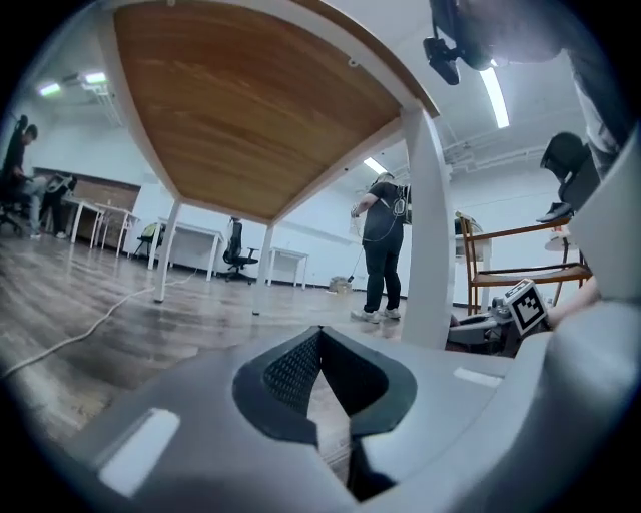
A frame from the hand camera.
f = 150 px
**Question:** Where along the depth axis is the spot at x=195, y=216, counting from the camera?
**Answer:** 243.1 cm

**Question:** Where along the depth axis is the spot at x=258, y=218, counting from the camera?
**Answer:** 110.1 cm

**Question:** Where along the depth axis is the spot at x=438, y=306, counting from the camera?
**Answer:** 14.7 cm

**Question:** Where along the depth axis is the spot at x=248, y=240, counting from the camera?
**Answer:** 298.2 cm

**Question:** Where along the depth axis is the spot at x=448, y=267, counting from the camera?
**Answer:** 14.7 cm

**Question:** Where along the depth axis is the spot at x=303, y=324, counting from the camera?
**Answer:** 101.5 cm

